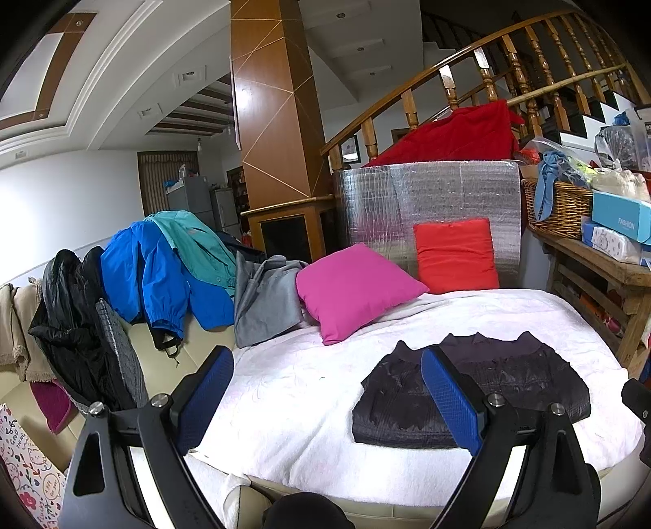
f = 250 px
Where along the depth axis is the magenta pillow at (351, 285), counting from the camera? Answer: approximately 83.8 cm
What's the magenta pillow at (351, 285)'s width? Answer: approximately 35.6 cm
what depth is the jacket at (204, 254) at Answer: approximately 84.8 cm
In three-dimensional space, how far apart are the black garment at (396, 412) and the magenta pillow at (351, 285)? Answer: approximately 49.4 cm
